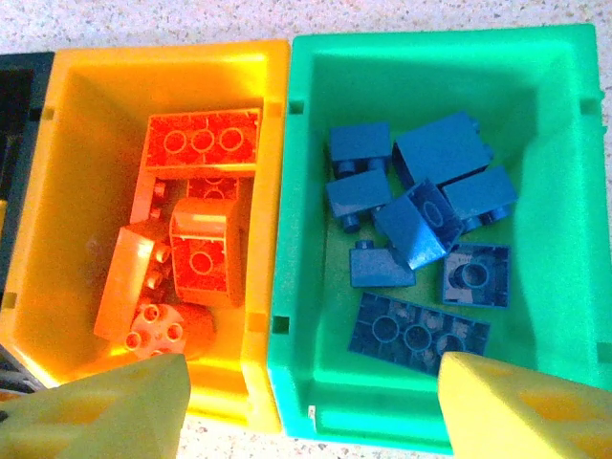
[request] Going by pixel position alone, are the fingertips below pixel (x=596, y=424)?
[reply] no
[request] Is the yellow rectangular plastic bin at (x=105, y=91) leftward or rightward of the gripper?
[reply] left
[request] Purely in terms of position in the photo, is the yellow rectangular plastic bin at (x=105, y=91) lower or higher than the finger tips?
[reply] higher
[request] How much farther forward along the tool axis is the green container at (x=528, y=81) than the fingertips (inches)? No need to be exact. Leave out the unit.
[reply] 4
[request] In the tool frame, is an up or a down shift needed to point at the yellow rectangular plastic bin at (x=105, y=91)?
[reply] up
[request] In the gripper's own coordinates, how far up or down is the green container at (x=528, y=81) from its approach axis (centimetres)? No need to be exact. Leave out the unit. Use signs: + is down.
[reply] -6
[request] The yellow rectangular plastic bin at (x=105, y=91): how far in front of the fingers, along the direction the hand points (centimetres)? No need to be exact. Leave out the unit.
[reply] 14
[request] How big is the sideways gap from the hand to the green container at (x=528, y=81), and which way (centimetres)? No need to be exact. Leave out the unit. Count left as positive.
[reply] -10
